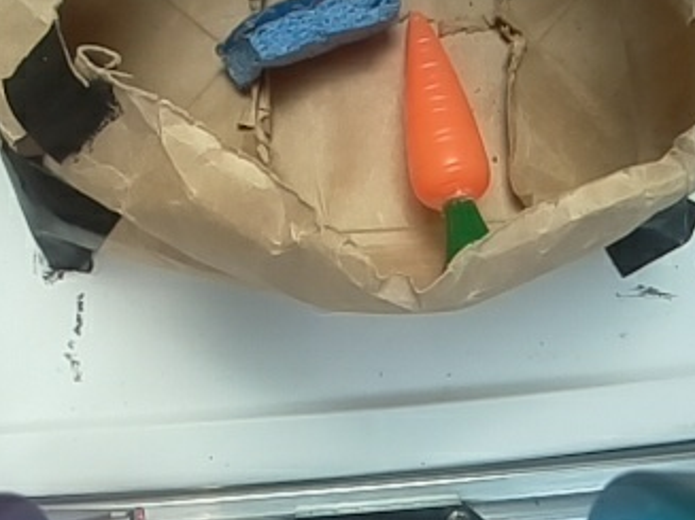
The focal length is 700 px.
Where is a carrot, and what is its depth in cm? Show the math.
Location: (441, 124)
Endpoints: (407, 144), (474, 123)
Apparent span = sqrt((474 - 407)^2 + (144 - 123)^2) = 70 px
True span ≈ 2.6 cm
Depth = focal length * true span / apparent span = 700 * 2.6 / 70 = 26.0 cm
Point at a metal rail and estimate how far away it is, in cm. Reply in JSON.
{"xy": [545, 506], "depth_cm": 28.3}
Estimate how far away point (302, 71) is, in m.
0.297
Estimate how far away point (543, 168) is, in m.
0.285
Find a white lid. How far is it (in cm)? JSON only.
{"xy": [290, 391], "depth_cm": 29.0}
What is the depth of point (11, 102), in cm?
18.5
